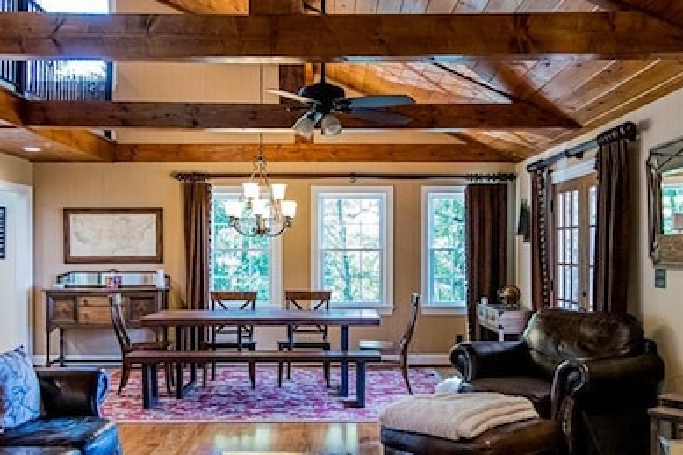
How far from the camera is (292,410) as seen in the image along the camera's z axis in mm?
5854

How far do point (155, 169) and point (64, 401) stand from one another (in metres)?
4.92

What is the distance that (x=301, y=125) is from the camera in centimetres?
465

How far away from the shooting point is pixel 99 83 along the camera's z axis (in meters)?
8.09

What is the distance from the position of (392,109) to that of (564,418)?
327 centimetres

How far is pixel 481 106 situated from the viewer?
19.8 feet

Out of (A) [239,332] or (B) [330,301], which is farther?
(B) [330,301]

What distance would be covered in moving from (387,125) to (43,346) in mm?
5464

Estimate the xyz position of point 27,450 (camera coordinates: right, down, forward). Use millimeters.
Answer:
(-1448, 1029, 3098)

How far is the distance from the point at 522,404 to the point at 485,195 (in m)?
4.44

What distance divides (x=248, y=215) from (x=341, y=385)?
259 centimetres

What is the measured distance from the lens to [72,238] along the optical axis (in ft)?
27.4

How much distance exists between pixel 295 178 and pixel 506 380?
4.28 m

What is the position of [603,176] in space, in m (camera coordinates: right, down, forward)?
(2.05, -0.40, 5.33)

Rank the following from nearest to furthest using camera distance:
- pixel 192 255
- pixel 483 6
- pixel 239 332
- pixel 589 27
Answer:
pixel 589 27, pixel 483 6, pixel 239 332, pixel 192 255

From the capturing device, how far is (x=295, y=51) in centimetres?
373

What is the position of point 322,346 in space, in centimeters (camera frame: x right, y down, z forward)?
(-19, 120, 676)

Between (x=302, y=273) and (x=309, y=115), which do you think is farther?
(x=302, y=273)

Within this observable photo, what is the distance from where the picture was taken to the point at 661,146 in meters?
4.65

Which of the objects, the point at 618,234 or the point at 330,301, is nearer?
the point at 618,234

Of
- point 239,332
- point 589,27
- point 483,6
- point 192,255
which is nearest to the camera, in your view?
point 589,27

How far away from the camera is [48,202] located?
8368 mm

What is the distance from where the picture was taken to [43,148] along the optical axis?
7320mm
